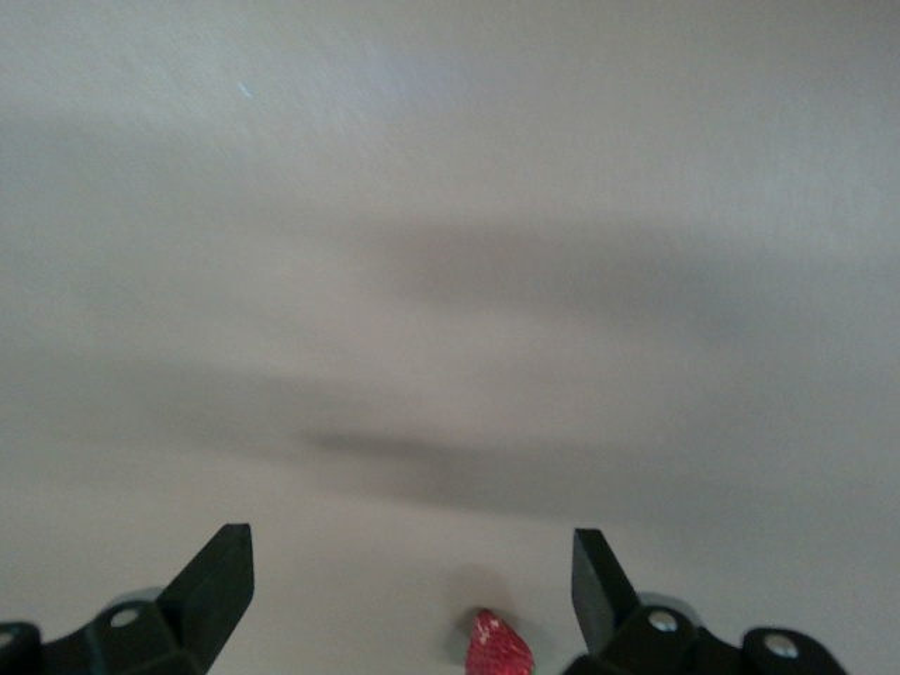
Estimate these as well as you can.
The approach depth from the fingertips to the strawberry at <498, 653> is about 6.8 centimetres.
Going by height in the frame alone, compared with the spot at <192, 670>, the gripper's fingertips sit higher.
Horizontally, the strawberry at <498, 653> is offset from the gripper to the right.
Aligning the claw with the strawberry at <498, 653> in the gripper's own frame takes 3.2 centimetres to the right and 8.9 centimetres down.
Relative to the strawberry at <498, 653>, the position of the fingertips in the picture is higher.
